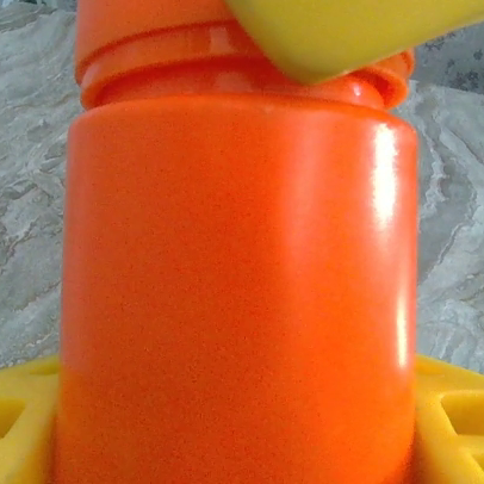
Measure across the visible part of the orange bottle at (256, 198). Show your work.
Real size: about 4.6 cm
Edge pixels: (67, 196), (416, 201)
Apparent size = sqrt((416 - 67)^2 + (201 - 196)^2) = 349 px
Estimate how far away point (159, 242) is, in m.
0.052
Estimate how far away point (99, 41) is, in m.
0.058
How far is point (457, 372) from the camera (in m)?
0.073
